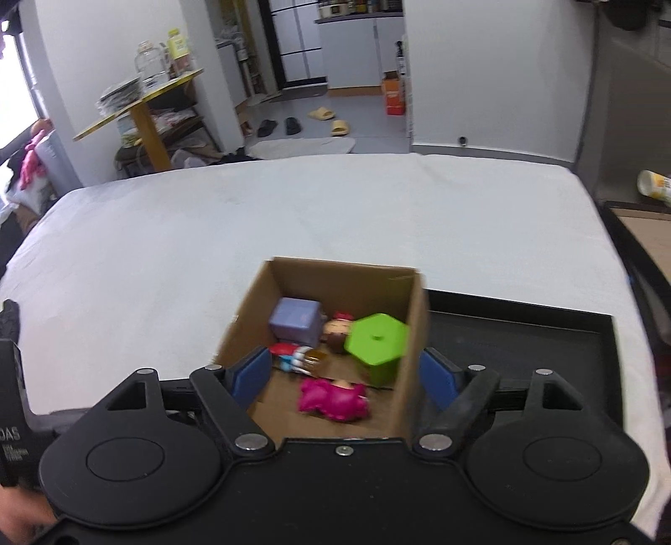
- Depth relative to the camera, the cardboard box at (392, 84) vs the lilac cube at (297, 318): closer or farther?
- farther
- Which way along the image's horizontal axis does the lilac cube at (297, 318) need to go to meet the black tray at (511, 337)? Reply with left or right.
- right
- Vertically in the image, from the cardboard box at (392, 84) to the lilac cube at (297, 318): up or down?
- down
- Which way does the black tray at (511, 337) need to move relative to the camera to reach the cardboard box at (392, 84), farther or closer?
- farther
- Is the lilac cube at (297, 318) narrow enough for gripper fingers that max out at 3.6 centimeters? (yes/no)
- no
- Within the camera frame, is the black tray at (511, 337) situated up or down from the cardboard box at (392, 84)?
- down
